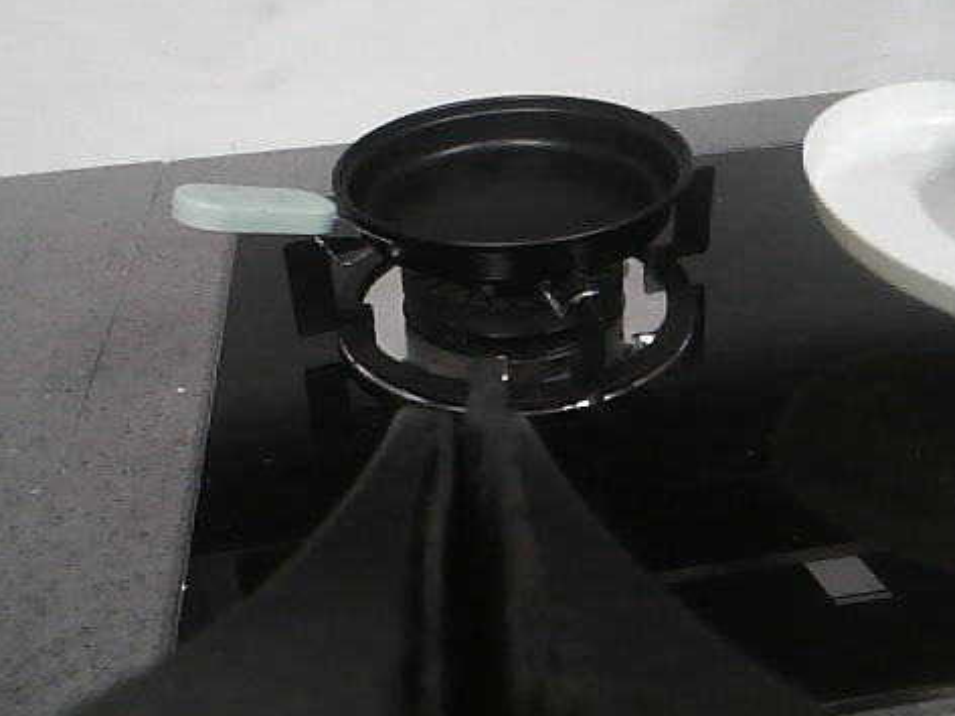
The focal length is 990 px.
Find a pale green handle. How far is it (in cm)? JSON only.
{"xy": [201, 207], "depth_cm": 36.4}
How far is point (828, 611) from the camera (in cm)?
33.2
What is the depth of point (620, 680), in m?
0.064
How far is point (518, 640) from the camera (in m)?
0.074
